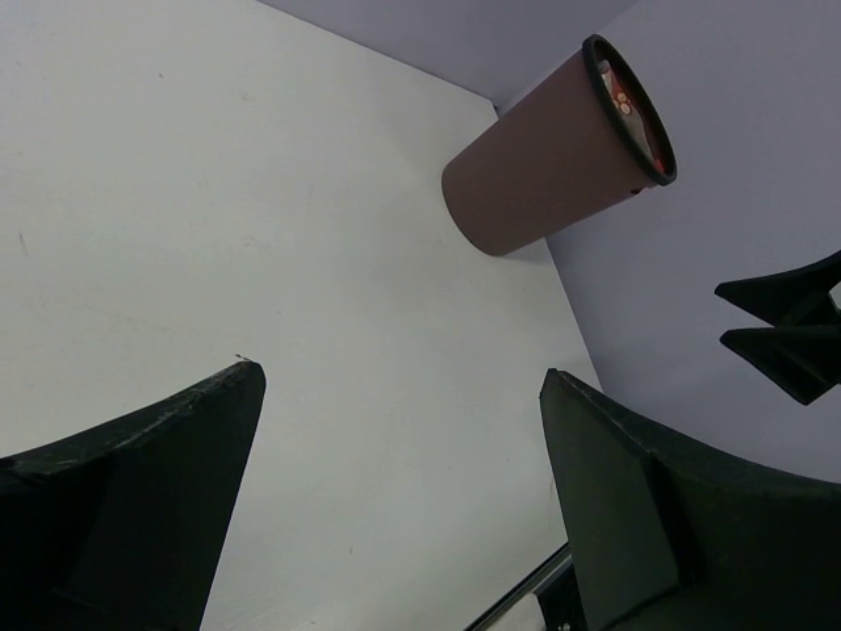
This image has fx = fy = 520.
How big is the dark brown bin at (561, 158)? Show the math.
Physical size ≈ 29.1 cm
Edges: (447, 201), (649, 100)
Size in pixels = √((649 − 447)² + (201 − 100)²) = 226 px
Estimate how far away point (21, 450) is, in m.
0.29
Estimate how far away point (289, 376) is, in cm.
43.7
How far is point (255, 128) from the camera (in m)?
0.51
